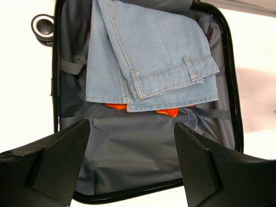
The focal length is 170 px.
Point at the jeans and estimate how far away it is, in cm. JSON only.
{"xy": [151, 56], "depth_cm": 34.9}
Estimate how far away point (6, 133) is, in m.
0.353
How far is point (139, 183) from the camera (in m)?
0.335
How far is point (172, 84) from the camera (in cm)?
36.0
